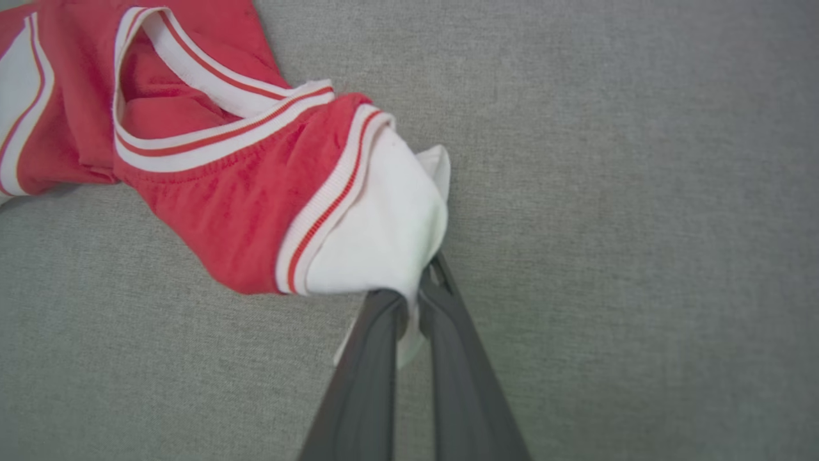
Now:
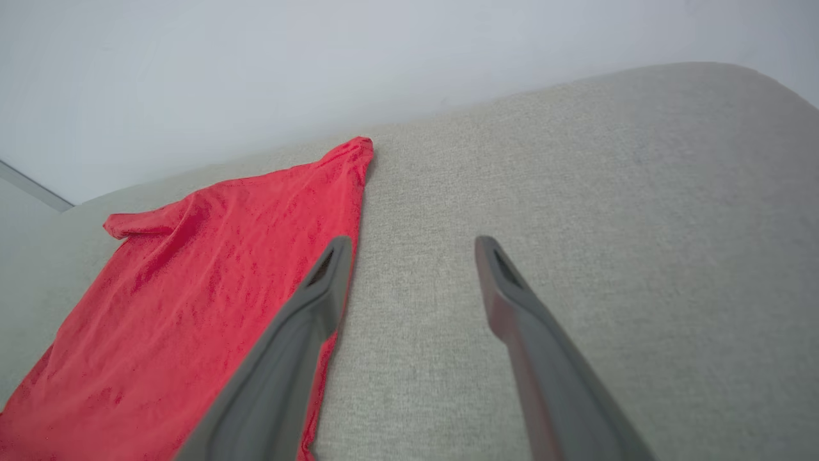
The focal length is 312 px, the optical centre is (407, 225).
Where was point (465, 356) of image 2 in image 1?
[527, 151]
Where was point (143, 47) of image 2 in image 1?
out of view
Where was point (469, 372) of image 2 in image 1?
[530, 167]
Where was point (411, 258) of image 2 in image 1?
[466, 43]
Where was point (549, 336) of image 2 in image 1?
on the gripper
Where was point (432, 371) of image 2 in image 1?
[487, 163]
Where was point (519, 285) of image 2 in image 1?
on the gripper
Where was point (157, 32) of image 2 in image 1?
out of view
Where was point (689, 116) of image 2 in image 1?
out of view
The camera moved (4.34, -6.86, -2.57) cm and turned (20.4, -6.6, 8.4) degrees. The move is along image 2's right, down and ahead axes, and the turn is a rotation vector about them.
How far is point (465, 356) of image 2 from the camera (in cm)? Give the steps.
Match in image 1: (527, 151)
Lens distortion: small
With the camera's turn undone = (527, 151) rotated by (-20.4, 6.6, -8.4) degrees = (562, 243)
Disparity in y = 243 - 356 = -113 px
Pixels from centre = 243 - 225 = 18 px
Depth = (focal length × move down - pixels from centre × move ahead) / disparity = (312 × (-6.86) - 18 × (-2.57)) / (-113) = (-2140.32 - (-46.26)) / (-113) = -2094.06 / (-113) = 18.5 cm
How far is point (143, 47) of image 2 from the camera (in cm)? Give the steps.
Match in image 1: out of view, so can't triangulate
Estimated depth ≈ 48.1 cm
